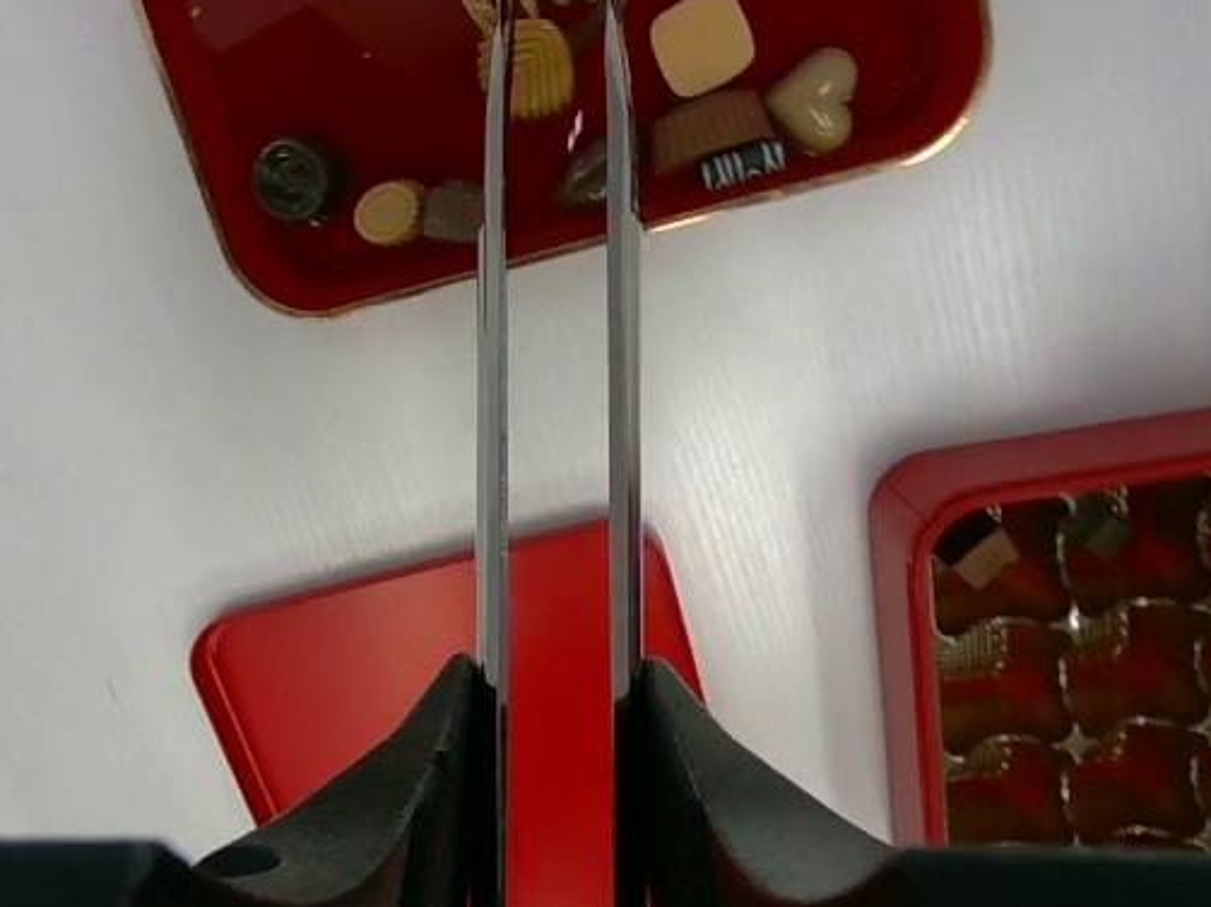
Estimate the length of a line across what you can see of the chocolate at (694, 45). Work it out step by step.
Actual span ≈ 2.9 cm
Edges: (657, 64), (748, 19)
Span in the image = √((748 - 657)² + (64 - 19)²) = 102 px
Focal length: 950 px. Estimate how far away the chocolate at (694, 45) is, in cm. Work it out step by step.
Distance = focal length · actual span / span in the image = 950 · 2.9 / 102 = 27.0 cm
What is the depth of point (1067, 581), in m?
0.293
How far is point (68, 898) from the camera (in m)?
0.033
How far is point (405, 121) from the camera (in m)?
0.299
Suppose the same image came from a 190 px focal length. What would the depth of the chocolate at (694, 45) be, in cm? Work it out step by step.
Distance = focal length · actual span / span in the image = 190 · 2.9 / 102 = 5.4 cm
